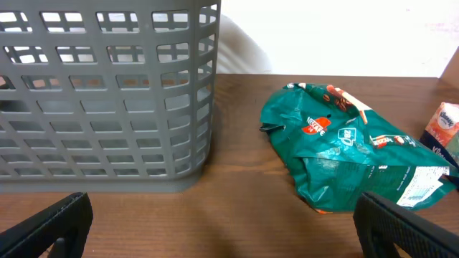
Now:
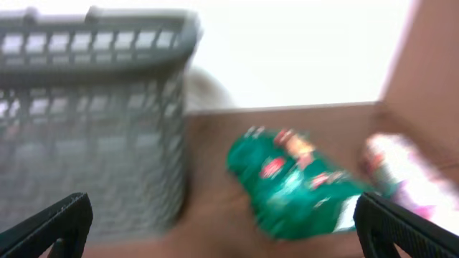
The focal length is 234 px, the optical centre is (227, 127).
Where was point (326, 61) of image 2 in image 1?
[382, 23]
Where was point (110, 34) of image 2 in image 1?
out of view
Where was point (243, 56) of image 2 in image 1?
[284, 12]
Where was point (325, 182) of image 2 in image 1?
[387, 145]
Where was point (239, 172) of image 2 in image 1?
[273, 133]
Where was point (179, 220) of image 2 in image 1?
[201, 178]
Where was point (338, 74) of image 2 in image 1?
[394, 40]
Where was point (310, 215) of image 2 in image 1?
[363, 183]
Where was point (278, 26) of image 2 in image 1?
out of view
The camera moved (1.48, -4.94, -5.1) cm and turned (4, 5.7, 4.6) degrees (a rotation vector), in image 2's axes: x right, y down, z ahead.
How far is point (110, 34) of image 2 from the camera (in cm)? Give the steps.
Match in image 1: out of view, so can't triangulate
Depth ≈ 39.7 cm
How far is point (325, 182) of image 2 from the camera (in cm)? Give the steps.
Match in image 1: (387, 145)
Lens distortion: small
Corrected for the turn = (387, 145) rotated by (-4, -5.7, -4.6) degrees = (357, 149)
Disparity in y = 149 - 182 = -33 px
Pixels from centre = 149 - 127 = 22 px
Depth = (focal length × move down - pixels from centre × move ahead) / disparity = (234 × (-4.94) - 22 × (-5.1)) / (-33) = (-1155.96 - (-112.2)) / (-33) = -1043.76 / (-33) = 31.6 cm
